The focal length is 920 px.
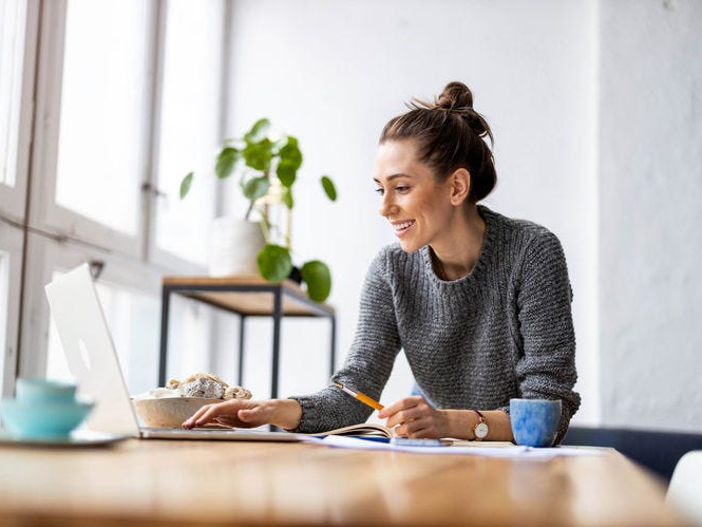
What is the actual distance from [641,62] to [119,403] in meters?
2.88

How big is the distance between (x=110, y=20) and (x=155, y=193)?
58 cm

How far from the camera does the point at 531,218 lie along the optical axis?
3.58m

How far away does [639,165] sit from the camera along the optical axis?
344 cm

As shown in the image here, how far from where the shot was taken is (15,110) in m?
2.19

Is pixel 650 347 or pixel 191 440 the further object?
pixel 650 347

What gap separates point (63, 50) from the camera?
7.98ft

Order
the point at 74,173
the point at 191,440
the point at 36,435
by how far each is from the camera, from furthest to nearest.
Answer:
the point at 74,173 → the point at 191,440 → the point at 36,435

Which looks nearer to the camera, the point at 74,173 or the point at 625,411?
the point at 74,173

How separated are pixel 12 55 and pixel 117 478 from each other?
1820mm

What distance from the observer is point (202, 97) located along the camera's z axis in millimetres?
3651

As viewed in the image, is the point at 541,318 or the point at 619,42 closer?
the point at 541,318

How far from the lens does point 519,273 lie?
1.74m

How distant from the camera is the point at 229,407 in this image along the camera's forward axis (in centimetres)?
140

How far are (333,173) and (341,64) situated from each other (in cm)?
45

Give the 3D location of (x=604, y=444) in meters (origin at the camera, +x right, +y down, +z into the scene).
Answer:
(0.73, 0.52, 2.63)

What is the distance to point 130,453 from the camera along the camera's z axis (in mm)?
896

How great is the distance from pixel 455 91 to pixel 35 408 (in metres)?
1.26

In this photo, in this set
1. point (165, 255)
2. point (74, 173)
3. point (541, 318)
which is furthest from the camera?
point (165, 255)

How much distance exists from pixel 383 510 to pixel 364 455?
47 cm

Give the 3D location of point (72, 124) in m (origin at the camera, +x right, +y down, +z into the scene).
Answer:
(-0.78, -0.39, 2.54)

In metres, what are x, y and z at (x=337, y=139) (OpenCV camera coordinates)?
(-0.06, -0.50, 3.71)

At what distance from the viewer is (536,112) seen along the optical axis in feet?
11.9
